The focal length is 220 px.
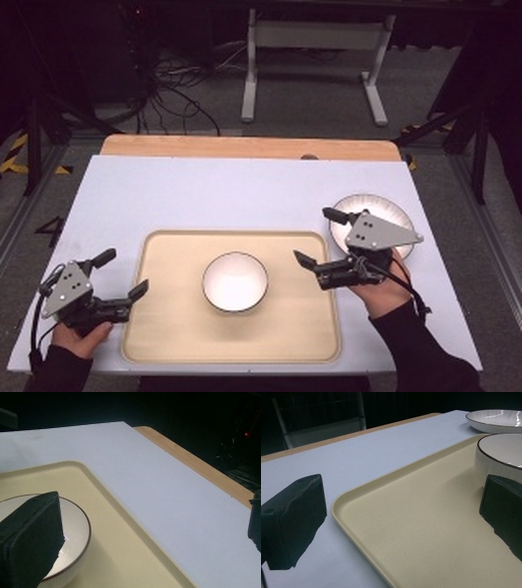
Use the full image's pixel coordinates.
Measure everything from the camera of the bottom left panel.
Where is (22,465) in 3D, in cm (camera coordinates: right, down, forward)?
(-20.1, -4.5, 41.1)

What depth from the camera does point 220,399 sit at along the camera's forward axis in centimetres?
145.1

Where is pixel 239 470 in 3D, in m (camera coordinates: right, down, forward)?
(1.010, -0.177, 1.985)

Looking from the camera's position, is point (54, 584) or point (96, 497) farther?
point (96, 497)

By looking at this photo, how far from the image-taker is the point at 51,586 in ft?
0.628

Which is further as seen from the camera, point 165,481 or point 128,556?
point 165,481

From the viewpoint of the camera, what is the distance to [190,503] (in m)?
0.401

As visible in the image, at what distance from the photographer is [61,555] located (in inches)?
7.95

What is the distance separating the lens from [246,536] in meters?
0.351

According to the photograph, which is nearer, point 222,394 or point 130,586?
point 130,586

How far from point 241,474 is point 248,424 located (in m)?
0.440

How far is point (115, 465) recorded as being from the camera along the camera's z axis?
463mm

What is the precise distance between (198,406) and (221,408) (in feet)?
0.516

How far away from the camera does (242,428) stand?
1.879 metres

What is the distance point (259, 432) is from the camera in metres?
1.798

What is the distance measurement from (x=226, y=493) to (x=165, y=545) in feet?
0.678

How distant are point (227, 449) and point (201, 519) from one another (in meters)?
1.638

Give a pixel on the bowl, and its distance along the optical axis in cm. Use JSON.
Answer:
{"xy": [74, 527], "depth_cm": 23.2}
